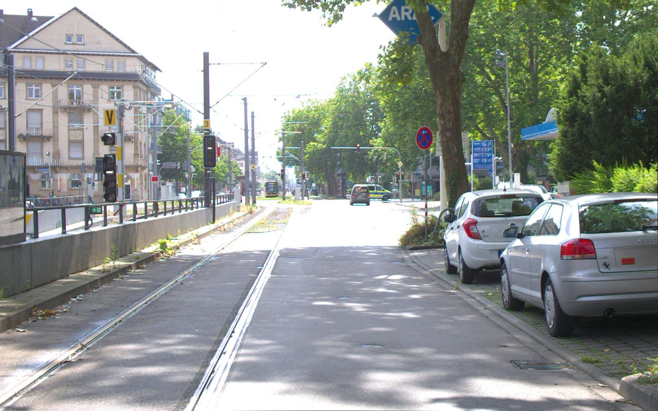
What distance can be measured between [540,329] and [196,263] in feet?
40.6

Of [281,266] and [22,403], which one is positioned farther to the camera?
[281,266]

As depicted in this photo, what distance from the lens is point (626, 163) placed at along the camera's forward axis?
1590 inches

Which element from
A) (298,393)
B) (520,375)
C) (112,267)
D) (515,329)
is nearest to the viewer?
(298,393)

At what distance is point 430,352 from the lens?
11040 millimetres

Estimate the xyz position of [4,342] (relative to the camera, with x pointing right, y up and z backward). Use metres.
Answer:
(-3.21, -1.40, -11.69)

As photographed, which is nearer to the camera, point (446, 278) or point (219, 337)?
point (219, 337)

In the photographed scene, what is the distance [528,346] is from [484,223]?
701cm

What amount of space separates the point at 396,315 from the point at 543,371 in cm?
422

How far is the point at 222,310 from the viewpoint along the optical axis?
14.7 metres

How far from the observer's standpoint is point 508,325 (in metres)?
13.3

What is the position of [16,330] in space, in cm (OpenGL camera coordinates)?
(-333, -138, -1262)

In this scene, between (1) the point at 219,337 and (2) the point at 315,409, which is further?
(1) the point at 219,337

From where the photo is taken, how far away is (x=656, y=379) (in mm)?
8619

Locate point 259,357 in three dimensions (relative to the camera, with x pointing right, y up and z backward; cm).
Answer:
(-61, -140, -1059)

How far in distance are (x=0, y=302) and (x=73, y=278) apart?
14.0 feet

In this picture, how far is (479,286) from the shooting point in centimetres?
1817

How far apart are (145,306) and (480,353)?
6043mm

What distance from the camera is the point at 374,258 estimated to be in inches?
1024

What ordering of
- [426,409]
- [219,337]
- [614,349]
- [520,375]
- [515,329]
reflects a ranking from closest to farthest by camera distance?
[426,409], [520,375], [614,349], [219,337], [515,329]

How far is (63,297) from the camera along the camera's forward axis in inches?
594

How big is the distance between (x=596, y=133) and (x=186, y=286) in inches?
1010

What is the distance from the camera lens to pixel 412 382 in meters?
9.20
